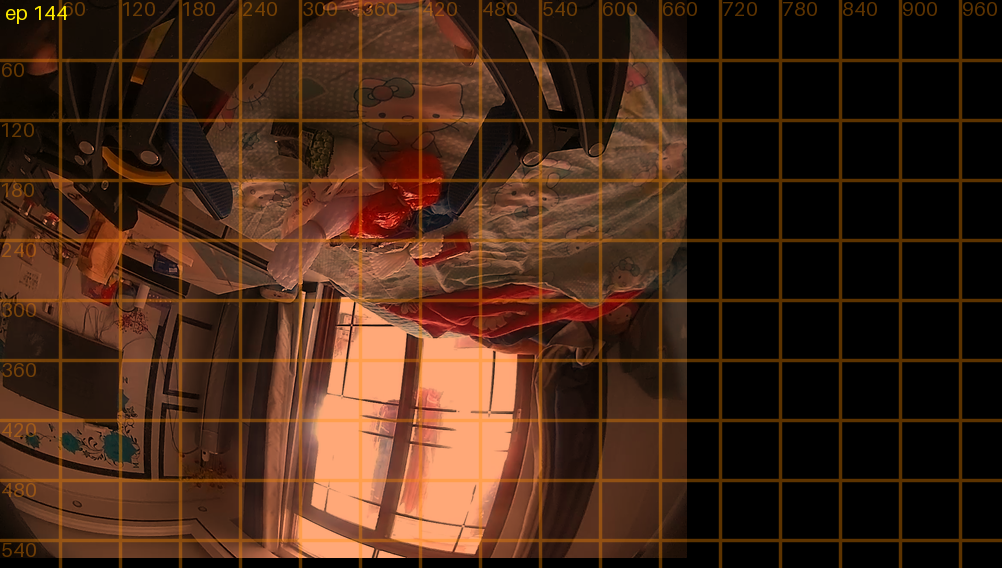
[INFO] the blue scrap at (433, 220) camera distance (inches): 12.6
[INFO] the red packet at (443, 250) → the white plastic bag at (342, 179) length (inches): 8.7
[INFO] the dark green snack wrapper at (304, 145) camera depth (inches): 8.7
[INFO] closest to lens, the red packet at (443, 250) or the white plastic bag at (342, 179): white plastic bag
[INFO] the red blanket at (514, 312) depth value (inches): 22.8
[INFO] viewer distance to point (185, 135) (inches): 2.5
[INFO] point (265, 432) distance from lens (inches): 75.9
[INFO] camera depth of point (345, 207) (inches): 11.2
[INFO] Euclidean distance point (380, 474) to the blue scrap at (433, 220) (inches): 79.3
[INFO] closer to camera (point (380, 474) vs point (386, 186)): point (386, 186)
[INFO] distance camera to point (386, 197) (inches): 10.3
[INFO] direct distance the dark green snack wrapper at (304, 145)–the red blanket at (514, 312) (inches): 24.9
